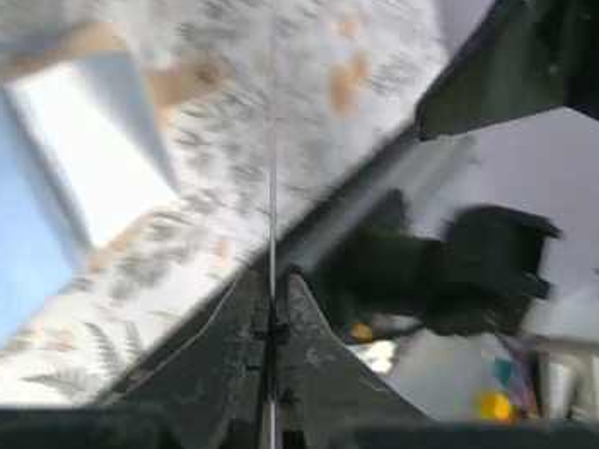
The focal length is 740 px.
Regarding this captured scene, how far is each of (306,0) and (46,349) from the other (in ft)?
1.063

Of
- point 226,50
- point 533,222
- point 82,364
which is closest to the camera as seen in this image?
point 82,364

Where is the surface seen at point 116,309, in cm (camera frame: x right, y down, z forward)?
(-9.6, 4.4, 38.3)

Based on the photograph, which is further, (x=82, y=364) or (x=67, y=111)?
(x=82, y=364)

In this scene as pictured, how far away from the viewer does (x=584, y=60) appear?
264 millimetres

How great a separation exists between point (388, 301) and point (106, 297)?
0.248 metres

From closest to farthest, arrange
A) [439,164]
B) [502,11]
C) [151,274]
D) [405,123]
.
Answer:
[502,11], [151,274], [405,123], [439,164]

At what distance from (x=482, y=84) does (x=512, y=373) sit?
744mm

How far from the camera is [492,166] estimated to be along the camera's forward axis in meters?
0.849

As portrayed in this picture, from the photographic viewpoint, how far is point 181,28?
42.4 cm

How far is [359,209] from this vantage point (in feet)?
1.969

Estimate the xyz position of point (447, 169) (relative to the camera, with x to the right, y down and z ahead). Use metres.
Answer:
(0.155, -0.058, 0.774)

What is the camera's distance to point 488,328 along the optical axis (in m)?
0.519

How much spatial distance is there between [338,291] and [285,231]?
0.075 m

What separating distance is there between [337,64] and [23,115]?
31.0 centimetres

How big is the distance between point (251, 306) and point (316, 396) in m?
0.038

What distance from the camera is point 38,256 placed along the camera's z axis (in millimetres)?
329

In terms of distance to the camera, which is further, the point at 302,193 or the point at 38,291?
the point at 302,193

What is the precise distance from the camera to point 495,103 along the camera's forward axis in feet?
0.808

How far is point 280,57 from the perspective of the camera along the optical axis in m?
0.513

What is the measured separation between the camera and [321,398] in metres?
0.083

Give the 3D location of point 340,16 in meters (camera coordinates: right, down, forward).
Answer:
(0.032, -0.168, 0.586)

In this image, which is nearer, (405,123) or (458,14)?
(405,123)
